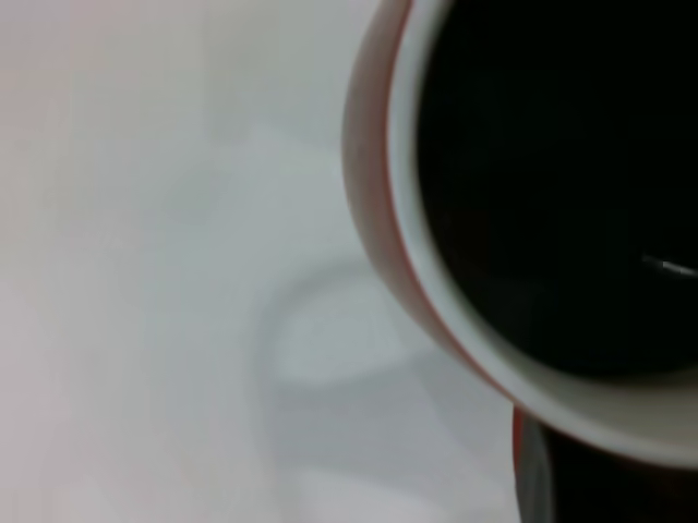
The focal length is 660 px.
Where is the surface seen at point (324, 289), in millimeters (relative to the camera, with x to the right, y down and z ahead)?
(-5, 6, 178)

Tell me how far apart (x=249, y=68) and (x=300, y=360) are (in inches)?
3.07

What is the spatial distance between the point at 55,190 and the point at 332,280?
0.251 ft

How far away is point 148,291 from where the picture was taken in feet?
0.59

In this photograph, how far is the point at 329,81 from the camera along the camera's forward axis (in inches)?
6.64

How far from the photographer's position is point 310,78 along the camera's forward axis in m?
0.17

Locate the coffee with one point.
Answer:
(567,185)

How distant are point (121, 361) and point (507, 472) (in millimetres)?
111

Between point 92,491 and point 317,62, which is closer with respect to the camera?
point 317,62

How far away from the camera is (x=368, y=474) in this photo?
0.19 m

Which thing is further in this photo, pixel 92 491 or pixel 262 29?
pixel 92 491

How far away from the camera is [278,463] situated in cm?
18.6

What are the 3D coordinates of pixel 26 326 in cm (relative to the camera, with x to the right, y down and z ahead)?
(-8.6, 1.6, 18.2)

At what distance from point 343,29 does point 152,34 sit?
0.05m

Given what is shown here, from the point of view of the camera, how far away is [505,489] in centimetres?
18.6

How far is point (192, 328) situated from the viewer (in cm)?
18.1

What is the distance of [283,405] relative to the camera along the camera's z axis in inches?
7.23
